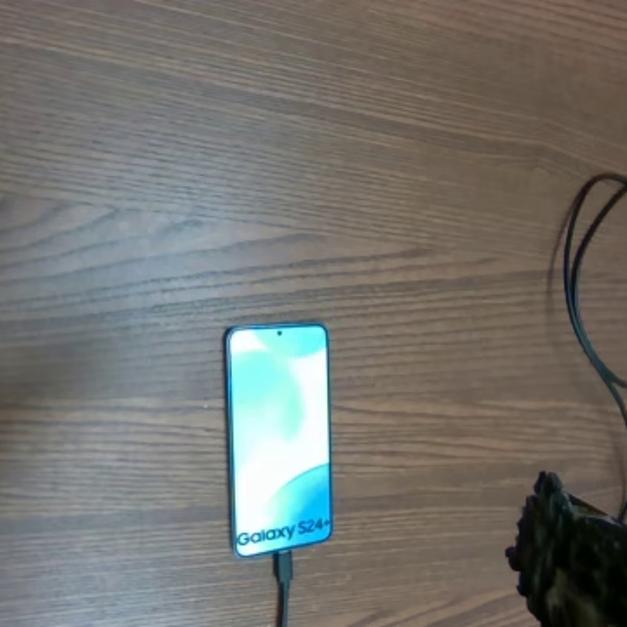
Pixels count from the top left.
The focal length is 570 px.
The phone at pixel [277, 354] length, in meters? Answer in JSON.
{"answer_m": 0.16}
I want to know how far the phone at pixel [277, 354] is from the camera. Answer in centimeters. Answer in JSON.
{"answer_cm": 39}
